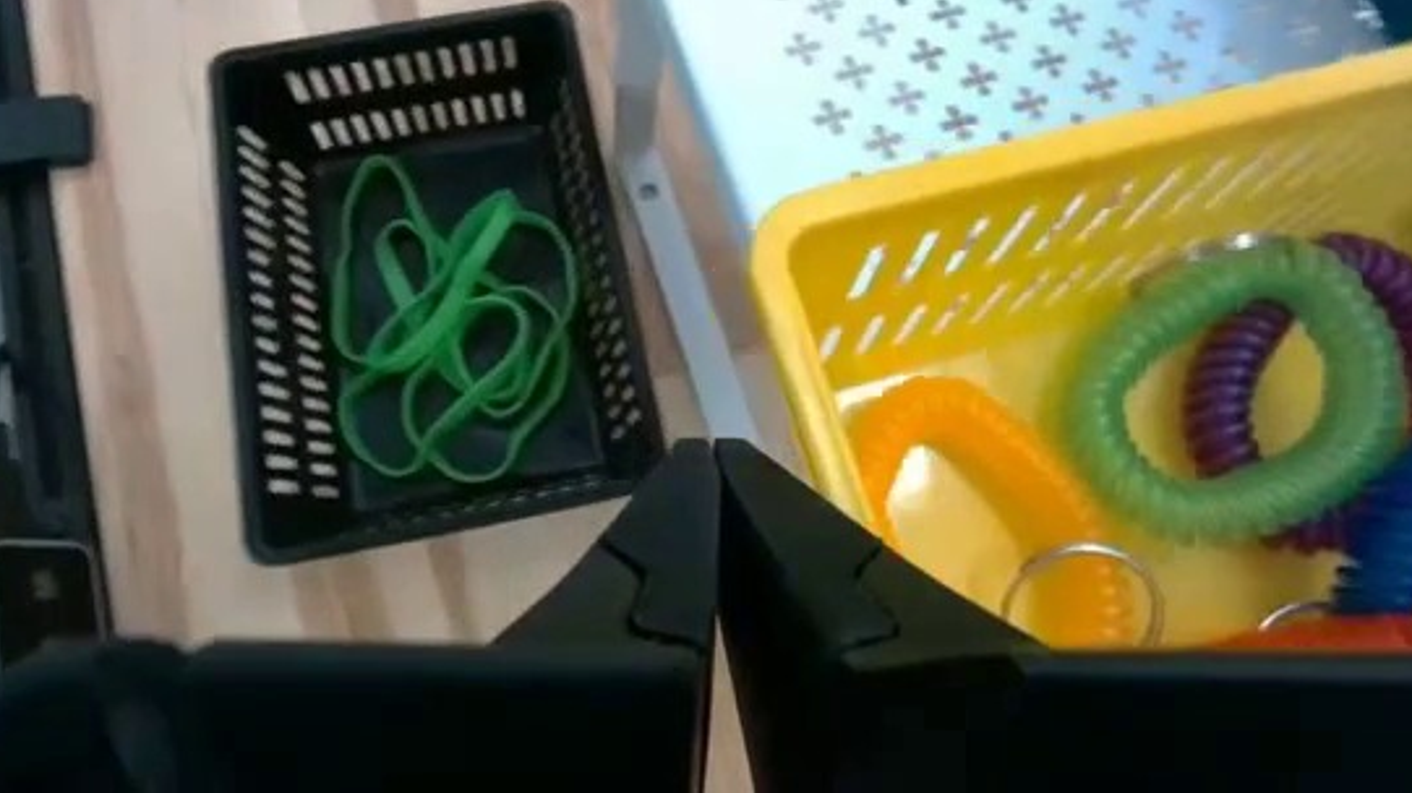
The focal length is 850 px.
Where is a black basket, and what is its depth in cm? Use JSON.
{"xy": [450, 92], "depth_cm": 29.1}
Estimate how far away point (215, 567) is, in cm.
26.9
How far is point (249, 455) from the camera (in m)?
0.23
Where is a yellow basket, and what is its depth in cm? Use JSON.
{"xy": [948, 267], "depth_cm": 13.3}
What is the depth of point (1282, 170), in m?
0.13
